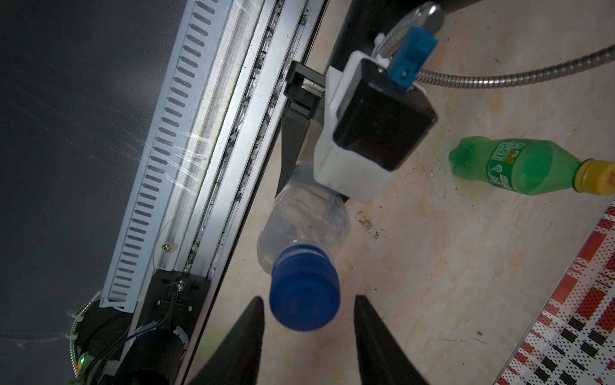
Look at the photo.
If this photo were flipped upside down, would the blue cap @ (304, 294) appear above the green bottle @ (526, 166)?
yes
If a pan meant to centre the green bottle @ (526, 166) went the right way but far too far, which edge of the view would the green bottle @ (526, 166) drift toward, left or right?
left
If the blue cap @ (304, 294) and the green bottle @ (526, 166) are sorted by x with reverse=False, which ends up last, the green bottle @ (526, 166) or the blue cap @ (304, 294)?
the green bottle
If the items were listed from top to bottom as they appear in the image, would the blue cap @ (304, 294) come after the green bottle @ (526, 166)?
yes
